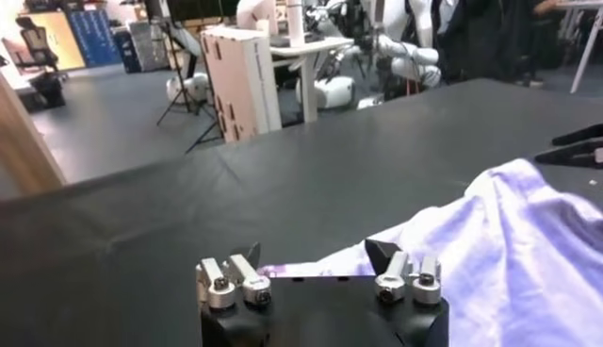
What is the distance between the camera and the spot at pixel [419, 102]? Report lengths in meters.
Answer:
0.53 m.
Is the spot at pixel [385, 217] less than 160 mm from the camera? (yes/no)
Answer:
No.
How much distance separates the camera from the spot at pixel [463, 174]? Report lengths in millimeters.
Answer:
355 mm.
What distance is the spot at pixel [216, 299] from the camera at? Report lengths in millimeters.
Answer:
148 mm.
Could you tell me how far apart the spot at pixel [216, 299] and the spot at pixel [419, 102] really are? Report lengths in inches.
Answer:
19 in.
